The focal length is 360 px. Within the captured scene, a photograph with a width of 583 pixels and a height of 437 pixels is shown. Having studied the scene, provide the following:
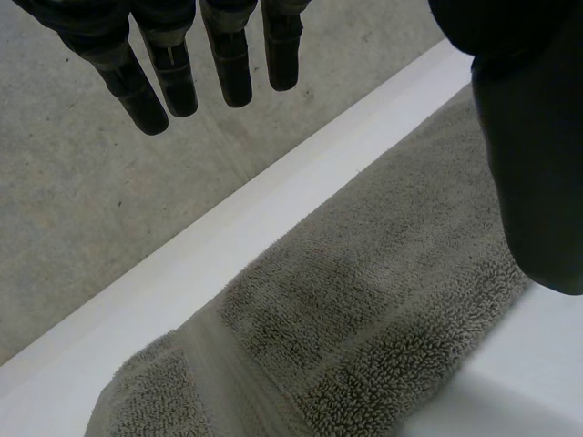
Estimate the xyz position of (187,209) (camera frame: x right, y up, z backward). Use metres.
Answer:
(-0.191, 0.021, -0.649)

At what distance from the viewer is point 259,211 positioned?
0.507 m

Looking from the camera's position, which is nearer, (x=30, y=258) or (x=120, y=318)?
(x=120, y=318)

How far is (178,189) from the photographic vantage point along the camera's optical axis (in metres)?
0.638

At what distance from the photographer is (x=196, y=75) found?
0.631m

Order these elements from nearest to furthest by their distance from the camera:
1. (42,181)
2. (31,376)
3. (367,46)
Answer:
(31,376) → (42,181) → (367,46)

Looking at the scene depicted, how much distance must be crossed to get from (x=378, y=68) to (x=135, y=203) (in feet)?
1.985

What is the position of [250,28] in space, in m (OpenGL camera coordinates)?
(-0.079, 0.363, -0.668)

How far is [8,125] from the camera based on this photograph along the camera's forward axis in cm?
51.3

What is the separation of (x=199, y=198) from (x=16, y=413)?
0.390 m

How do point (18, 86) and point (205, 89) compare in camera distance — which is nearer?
point (18, 86)

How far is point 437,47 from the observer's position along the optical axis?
0.849 meters

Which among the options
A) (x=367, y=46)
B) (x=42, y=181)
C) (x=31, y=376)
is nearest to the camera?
(x=31, y=376)

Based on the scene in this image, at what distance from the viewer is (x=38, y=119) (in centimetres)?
52.9

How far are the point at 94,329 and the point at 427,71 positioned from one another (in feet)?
2.412

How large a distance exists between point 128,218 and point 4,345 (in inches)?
10.23

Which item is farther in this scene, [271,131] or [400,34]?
[400,34]

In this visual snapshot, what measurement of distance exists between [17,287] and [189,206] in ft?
0.938

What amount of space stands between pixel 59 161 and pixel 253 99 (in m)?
0.347

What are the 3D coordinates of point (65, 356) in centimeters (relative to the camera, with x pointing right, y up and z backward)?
(-29.6, -17.6, -46.1)

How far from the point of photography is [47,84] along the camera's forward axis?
53.0cm

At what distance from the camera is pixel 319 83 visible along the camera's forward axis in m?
0.750

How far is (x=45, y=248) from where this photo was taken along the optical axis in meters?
0.550
